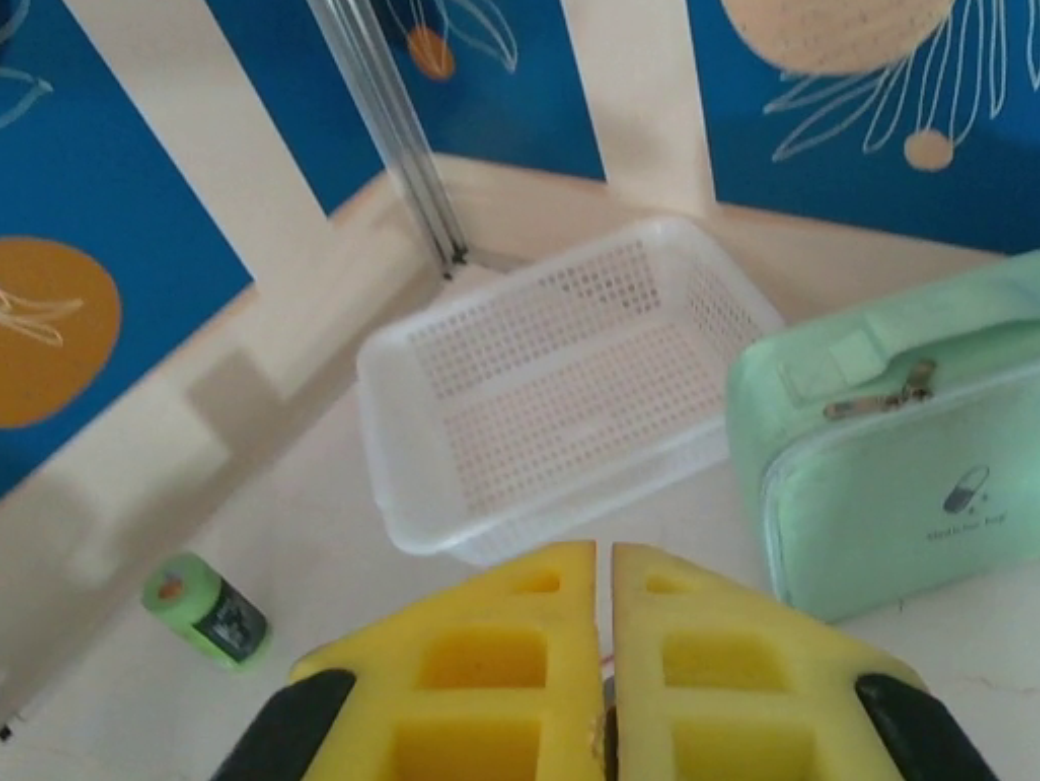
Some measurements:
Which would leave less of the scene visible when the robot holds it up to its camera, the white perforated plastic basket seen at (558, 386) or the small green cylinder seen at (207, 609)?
the white perforated plastic basket
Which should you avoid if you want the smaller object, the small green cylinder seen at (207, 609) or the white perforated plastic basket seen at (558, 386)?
the white perforated plastic basket
